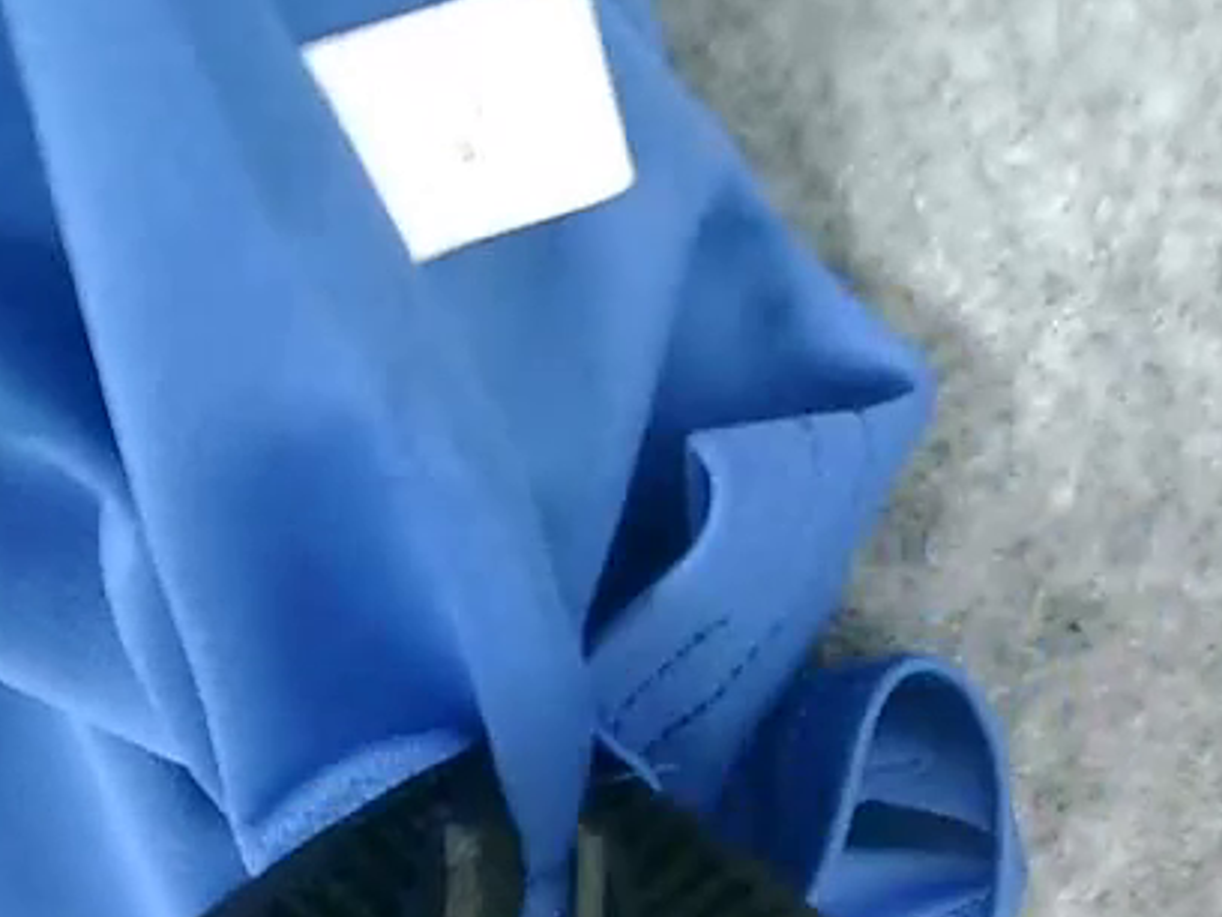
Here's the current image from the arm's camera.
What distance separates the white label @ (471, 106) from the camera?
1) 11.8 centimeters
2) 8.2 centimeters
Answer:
1)
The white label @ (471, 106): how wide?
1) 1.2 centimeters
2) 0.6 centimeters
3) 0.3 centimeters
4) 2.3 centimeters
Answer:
4)
